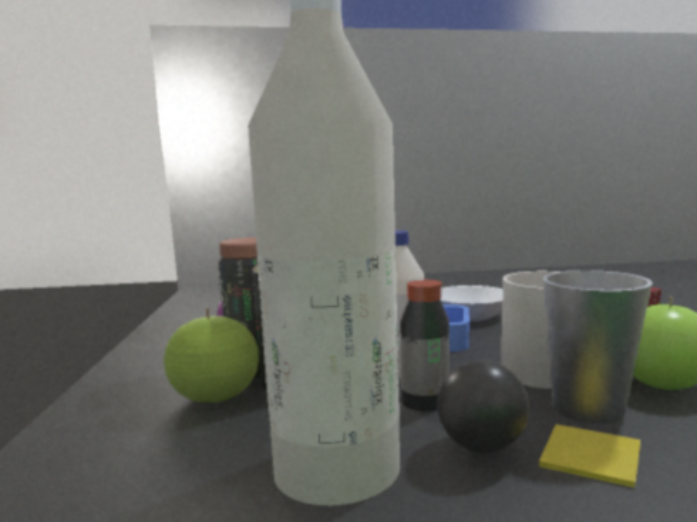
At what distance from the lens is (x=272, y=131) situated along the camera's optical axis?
0.998 ft

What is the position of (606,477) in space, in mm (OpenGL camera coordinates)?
(170, -143, -336)

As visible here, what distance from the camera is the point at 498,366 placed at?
1.238ft

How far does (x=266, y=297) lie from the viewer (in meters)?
0.331

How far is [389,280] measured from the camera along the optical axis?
0.332m

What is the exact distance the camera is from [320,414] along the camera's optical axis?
32.3 cm

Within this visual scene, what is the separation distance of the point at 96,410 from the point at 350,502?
282mm

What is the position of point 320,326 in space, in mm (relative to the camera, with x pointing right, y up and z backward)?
(-16, -38, -314)

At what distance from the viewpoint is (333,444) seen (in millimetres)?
325

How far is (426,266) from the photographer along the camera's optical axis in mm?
1094

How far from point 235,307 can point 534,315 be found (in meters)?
0.290

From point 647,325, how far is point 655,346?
21mm

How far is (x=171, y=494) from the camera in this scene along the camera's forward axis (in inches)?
14.03

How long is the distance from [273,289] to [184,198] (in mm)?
775

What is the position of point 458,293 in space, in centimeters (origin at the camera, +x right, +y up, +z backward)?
(16.6, -4.9, -79.6)

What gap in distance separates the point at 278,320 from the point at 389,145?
0.124m

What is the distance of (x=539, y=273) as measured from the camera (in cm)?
55.7
